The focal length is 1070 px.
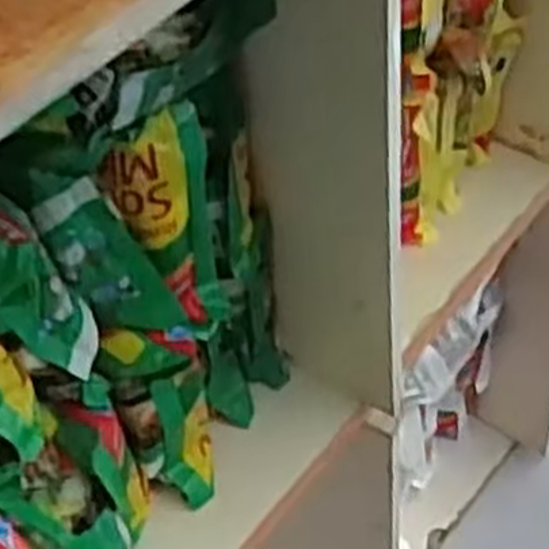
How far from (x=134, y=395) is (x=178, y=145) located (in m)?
0.11

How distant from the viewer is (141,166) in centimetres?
38.9

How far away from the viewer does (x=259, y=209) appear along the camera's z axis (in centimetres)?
46.2

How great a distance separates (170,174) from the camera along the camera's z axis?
393 mm

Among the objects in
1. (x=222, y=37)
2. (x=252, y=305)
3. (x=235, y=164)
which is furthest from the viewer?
(x=252, y=305)

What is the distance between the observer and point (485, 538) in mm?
746

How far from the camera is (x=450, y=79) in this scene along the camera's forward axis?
1.814 feet

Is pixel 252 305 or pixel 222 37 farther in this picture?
pixel 252 305

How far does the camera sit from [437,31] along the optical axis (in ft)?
1.69

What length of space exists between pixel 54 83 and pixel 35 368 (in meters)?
0.15

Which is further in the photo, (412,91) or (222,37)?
(412,91)

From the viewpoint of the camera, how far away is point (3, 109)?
260 millimetres

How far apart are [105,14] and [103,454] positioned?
0.19 meters

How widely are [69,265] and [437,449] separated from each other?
0.46m

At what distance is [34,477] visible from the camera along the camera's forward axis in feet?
1.30

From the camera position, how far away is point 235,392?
51.1cm

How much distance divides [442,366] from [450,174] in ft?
0.36

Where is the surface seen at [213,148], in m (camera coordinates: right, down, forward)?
(-0.023, -0.048, 0.420)

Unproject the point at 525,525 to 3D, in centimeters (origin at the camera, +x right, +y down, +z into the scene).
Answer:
(18.0, 18.0, 74.3)

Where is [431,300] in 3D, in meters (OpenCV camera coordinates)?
(0.081, 0.013, 0.551)

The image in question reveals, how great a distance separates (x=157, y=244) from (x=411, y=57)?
16.4cm

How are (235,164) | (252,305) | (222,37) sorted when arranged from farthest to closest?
1. (252,305)
2. (235,164)
3. (222,37)
